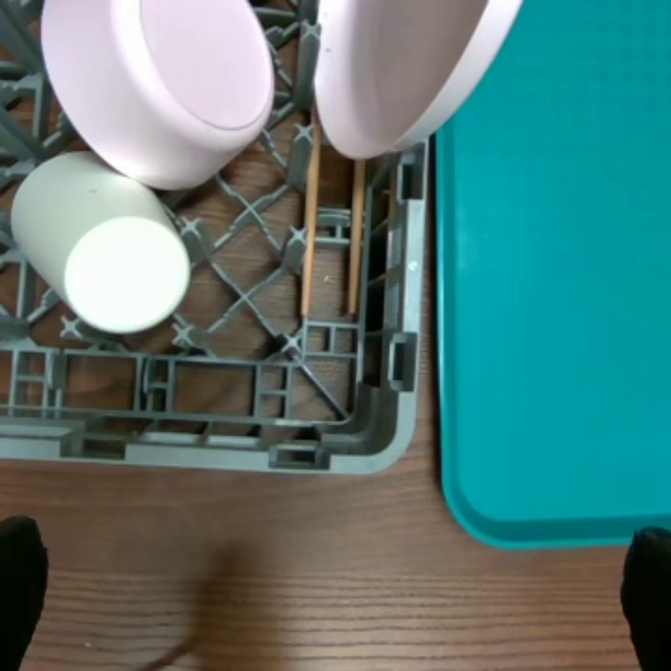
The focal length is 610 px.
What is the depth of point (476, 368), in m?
0.41
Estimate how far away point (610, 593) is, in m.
0.42
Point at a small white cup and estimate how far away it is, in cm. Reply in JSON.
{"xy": [94, 230], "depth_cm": 25.6}
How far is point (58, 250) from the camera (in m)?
0.27
